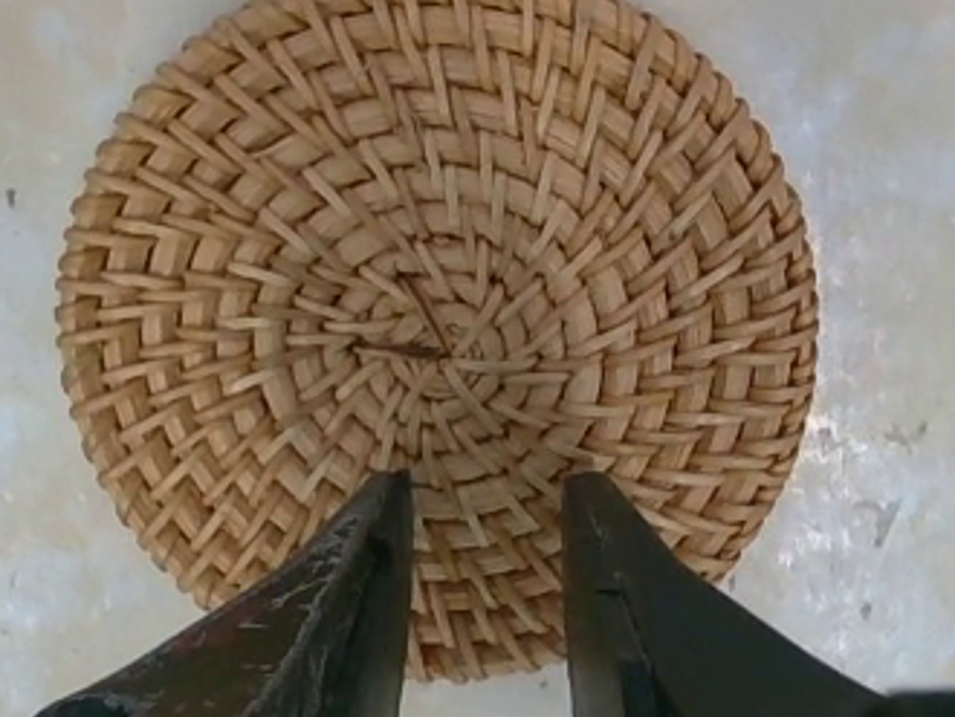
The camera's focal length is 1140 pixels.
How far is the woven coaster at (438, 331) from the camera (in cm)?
14.8
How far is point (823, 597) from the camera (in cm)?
16.2
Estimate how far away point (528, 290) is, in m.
0.146
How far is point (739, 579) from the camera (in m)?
0.161
